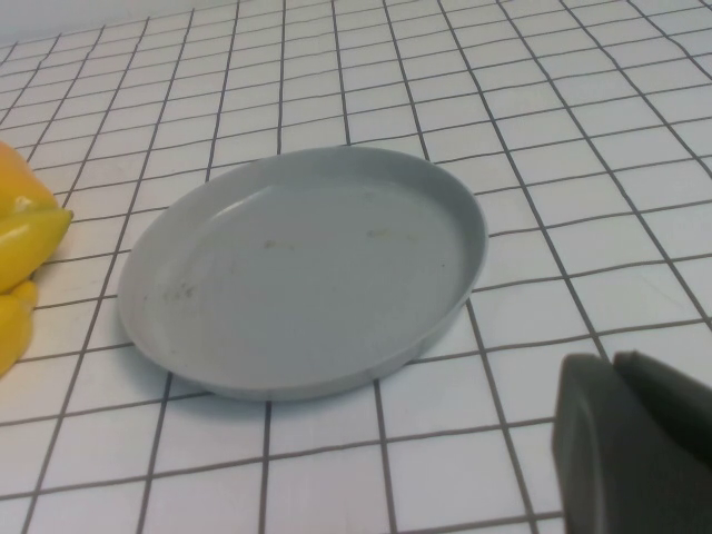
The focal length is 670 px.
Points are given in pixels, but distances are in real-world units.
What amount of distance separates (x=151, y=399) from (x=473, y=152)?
245 millimetres

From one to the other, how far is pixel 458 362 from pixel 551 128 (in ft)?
0.674

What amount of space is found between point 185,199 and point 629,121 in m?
0.277

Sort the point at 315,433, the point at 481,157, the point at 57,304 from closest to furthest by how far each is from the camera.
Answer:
the point at 315,433
the point at 57,304
the point at 481,157

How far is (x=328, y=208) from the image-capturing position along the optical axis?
0.400 meters

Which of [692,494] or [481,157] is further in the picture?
[481,157]

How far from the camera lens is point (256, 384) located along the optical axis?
30.5 centimetres

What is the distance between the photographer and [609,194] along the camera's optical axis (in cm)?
37.3

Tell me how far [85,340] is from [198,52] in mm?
364

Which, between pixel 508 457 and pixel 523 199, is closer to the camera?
pixel 508 457

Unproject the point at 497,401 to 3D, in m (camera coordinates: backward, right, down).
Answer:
(-0.280, 0.060, 0.050)

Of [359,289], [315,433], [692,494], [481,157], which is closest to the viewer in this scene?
[692,494]

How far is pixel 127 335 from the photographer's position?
1.139ft

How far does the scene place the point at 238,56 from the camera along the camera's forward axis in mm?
604

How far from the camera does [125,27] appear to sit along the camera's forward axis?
0.708 m

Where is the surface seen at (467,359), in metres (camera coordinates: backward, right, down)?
(-0.299, 0.051, 0.035)

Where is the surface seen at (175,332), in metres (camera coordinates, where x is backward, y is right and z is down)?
(-0.339, -0.089, 0.025)

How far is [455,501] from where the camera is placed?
25.0 cm

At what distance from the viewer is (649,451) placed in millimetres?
84

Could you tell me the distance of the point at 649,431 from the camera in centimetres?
8.9

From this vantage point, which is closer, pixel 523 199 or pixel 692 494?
pixel 692 494

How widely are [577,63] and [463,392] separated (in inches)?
12.35

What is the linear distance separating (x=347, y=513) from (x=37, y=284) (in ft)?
0.796
